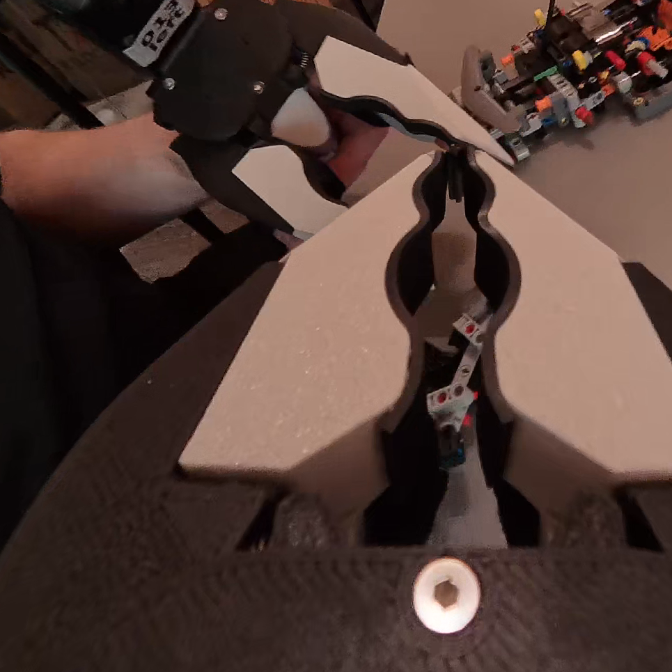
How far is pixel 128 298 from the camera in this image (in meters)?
0.371

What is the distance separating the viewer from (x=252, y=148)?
0.829 ft

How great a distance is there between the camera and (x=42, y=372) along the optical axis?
30.0cm

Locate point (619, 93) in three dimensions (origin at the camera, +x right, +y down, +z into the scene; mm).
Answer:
(169, -143, 289)

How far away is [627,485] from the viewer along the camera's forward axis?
6.3 cm

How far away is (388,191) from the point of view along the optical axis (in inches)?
4.34

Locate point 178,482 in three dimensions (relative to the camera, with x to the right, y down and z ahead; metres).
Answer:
(-0.016, 0.015, 0.072)

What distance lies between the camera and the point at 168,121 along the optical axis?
0.256 meters

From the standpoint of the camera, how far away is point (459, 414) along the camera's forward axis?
0.810 feet

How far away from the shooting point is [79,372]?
0.317 m

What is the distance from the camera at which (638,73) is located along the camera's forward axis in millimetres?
279
